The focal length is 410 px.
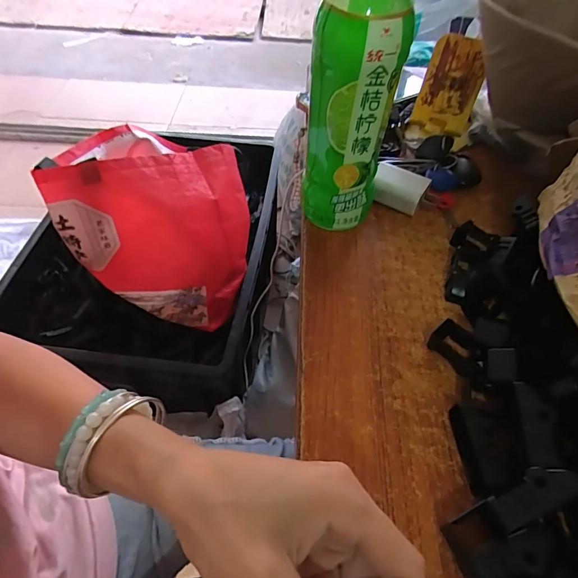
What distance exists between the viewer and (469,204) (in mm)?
402

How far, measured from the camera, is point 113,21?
7.033 feet

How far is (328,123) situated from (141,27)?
238.9cm

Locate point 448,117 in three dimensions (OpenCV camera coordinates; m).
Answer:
(0.169, -0.182, 0.438)

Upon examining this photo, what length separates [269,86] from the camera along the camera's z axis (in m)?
1.776

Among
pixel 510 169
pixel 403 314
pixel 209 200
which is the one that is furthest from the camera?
pixel 209 200

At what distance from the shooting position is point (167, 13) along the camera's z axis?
2138 mm

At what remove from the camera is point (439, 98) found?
437mm

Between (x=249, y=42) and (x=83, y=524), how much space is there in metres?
2.317

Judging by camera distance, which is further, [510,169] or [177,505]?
[510,169]

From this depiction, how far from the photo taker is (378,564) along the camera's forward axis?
0.505 feet

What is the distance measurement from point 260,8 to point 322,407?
2.573m

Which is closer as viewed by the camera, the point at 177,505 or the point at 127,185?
the point at 177,505

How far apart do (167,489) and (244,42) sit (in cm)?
238.9

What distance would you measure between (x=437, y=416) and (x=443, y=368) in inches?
1.43

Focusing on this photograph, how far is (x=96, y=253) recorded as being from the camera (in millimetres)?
581

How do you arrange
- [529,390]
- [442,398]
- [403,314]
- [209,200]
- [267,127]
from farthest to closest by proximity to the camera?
[267,127], [209,200], [403,314], [442,398], [529,390]

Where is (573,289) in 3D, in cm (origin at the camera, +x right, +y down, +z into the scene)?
(17.1, 0.1, 24.8)

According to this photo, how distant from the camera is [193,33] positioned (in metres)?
2.048

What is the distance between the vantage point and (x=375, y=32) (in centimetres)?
24.1

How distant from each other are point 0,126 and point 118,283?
4.202 feet

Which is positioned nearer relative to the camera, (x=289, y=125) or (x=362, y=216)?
(x=362, y=216)

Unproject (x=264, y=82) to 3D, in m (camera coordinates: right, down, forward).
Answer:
(-0.109, -0.904, 1.807)
